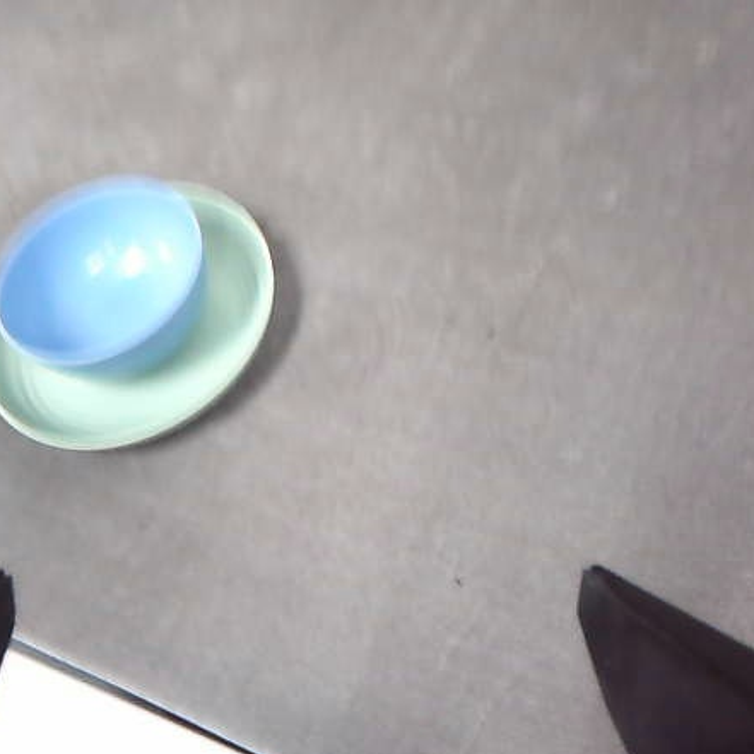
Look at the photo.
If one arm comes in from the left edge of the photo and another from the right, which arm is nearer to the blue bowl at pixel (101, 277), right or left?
left

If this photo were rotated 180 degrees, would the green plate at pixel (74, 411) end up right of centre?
yes

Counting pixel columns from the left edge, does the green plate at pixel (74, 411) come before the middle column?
yes

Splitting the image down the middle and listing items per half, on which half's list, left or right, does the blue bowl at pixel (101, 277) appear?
left

